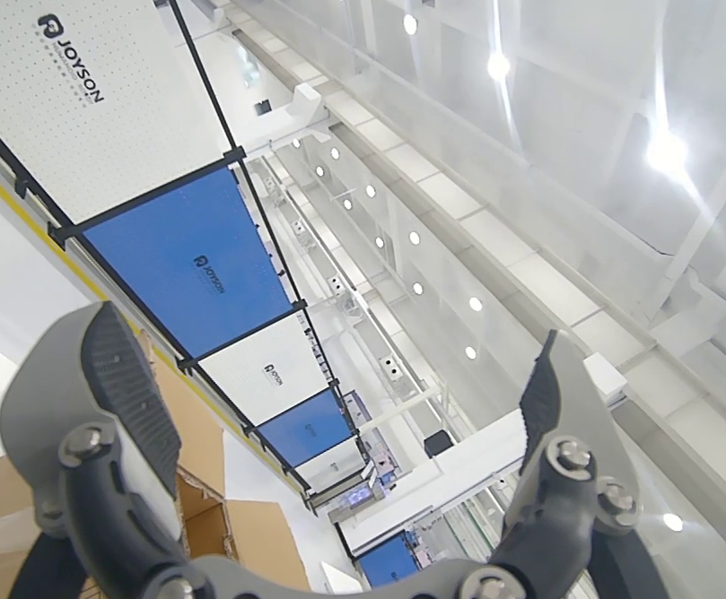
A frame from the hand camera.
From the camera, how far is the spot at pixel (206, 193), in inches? 98.4 in.
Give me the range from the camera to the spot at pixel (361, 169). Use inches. 293.9 in.
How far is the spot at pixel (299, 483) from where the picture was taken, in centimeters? 483.0 cm.
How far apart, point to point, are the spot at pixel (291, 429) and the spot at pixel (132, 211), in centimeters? 264.2 cm.
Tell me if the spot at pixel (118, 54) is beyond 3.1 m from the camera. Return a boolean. False
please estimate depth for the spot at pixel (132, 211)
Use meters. 2.345 m.
